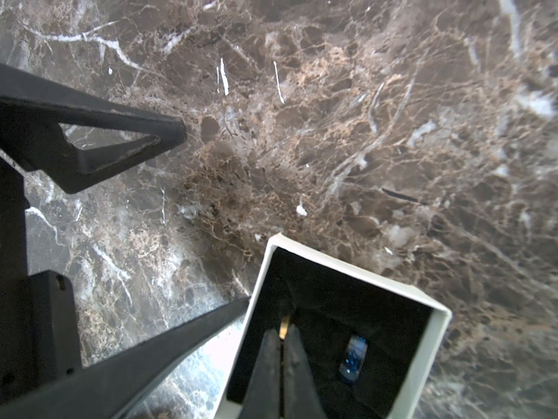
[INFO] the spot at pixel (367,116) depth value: 128 mm.
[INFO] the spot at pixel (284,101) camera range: 146 mm.
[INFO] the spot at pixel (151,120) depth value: 123 mm.
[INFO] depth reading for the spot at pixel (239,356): 103 mm.
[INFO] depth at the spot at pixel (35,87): 99 mm.
